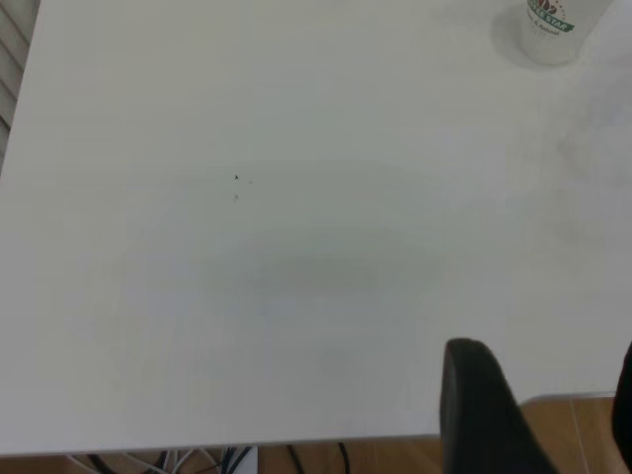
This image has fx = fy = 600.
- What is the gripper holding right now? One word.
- Nothing
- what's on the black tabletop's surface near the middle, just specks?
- Yes, small dark specks, but the tabletop is white.
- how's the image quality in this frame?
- It's a bit soft and dim, with a dull reflection on the tabletop.
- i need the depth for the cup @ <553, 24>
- Estimated at 550 millimeters.
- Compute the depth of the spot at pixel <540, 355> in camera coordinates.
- Roughly 472 millimeters.
